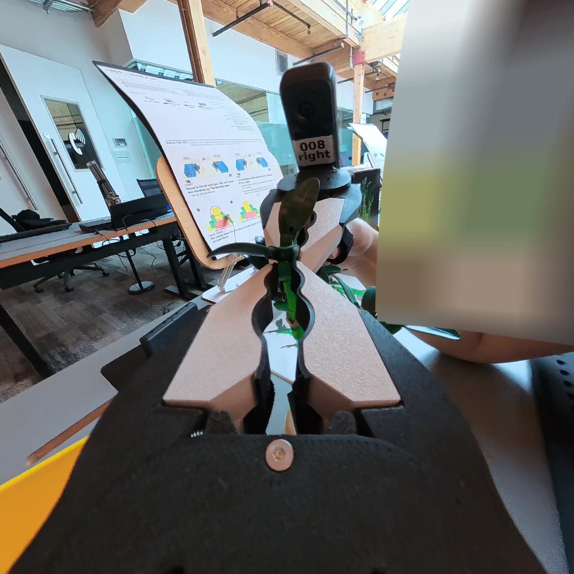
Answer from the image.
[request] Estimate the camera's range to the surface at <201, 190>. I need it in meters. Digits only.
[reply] 0.483
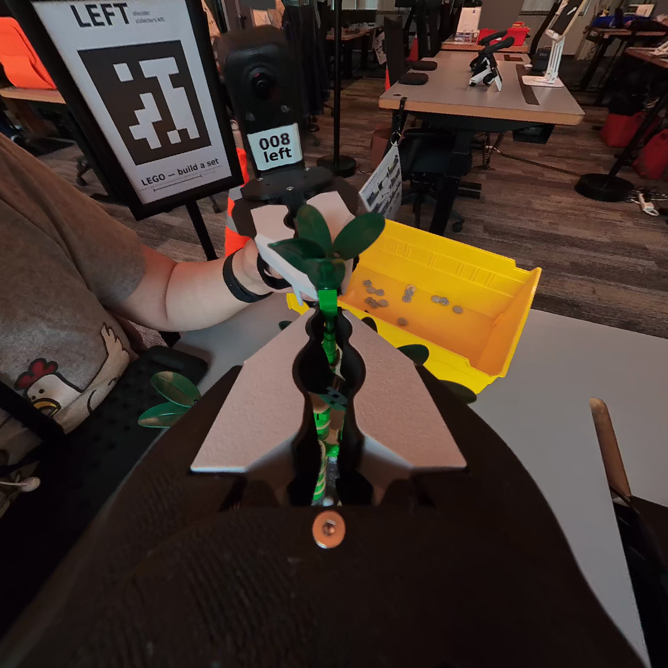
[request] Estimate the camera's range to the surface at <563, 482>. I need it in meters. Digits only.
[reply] 0.307
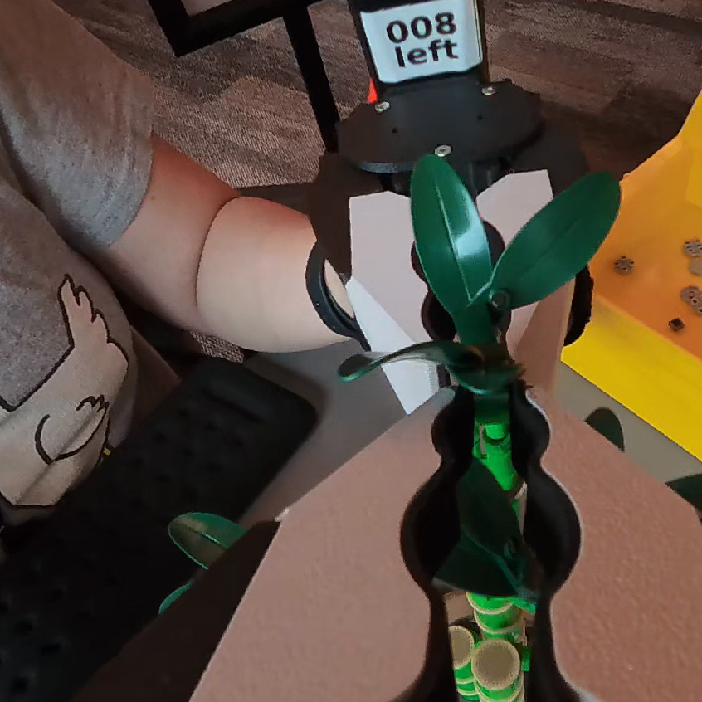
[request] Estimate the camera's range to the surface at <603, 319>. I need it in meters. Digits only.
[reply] 0.355
